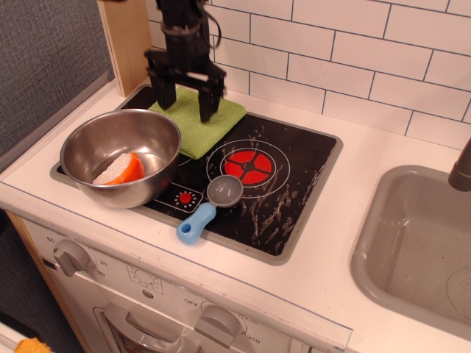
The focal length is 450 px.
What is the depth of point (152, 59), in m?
0.51
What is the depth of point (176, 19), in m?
0.45
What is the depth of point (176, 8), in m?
0.44
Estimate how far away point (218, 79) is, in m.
0.48
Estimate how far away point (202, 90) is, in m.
0.49
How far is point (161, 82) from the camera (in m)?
0.52
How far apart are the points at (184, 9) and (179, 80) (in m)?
0.09
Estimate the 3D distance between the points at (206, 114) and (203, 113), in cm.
0.4
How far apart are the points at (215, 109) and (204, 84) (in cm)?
4.4
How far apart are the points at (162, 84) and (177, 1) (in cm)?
11.0
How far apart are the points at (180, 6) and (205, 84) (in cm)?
8.6
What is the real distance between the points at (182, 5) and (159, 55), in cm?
8.2
